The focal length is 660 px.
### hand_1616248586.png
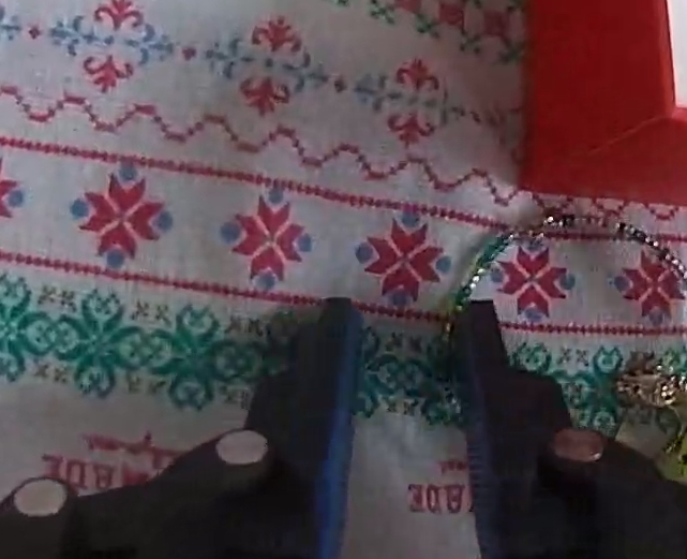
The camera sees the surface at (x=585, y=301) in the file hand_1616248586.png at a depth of 13.3 cm.
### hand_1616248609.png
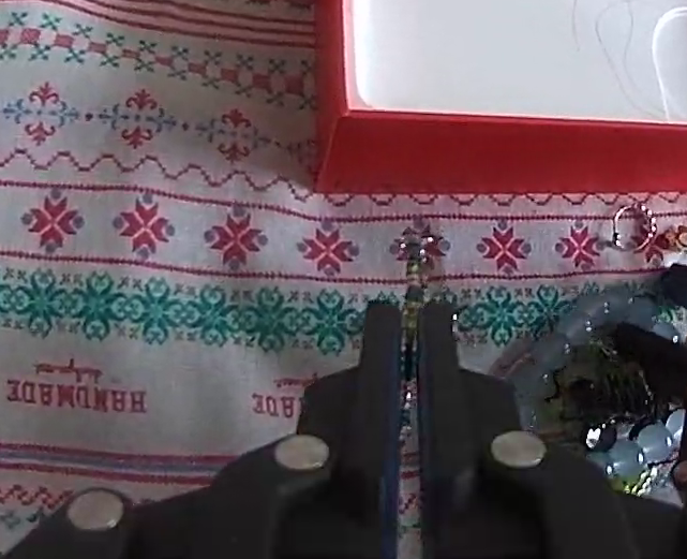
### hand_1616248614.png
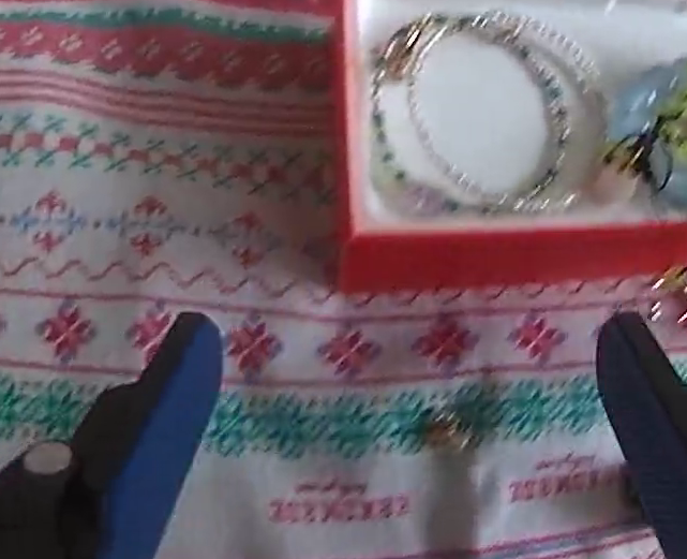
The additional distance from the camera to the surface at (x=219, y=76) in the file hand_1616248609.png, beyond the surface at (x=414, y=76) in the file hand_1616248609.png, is 2.8 cm.
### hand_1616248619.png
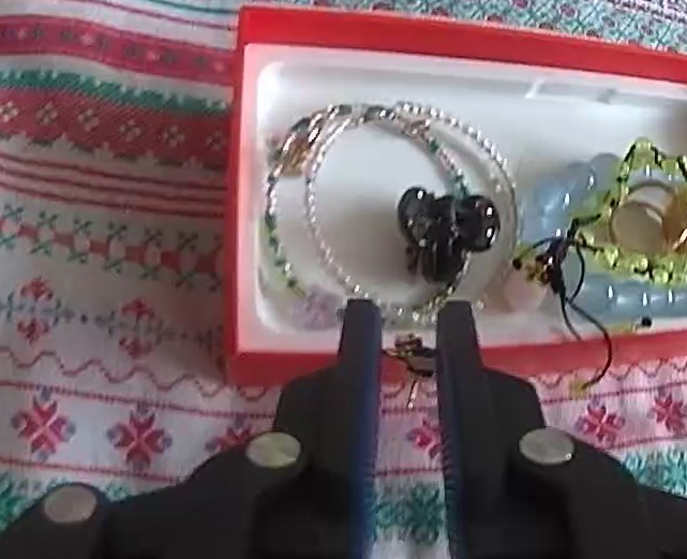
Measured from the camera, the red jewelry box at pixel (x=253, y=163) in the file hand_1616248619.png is 16.6 cm away.
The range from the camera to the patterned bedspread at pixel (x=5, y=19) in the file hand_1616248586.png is 10.7 cm.
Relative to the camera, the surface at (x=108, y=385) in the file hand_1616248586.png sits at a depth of 11.3 cm.
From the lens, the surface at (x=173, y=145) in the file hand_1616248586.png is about 11.5 cm away.
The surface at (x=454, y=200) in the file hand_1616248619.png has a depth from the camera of 16.2 cm.
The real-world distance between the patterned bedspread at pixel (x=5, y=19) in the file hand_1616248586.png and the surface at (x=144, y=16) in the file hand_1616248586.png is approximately 2.8 cm.
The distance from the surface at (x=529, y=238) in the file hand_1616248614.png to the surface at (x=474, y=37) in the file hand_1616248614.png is 6.9 cm.
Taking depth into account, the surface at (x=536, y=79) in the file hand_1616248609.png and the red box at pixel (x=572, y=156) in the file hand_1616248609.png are 2.6 cm apart.
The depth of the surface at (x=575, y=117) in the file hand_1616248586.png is 10.9 cm.
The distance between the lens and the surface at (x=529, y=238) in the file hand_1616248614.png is 15.3 cm.
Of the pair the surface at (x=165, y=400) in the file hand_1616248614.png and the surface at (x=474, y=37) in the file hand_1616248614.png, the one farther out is the surface at (x=474, y=37) in the file hand_1616248614.png.
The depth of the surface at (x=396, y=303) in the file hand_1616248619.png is 16.8 cm.
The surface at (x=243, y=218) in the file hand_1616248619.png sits 16.1 cm from the camera.
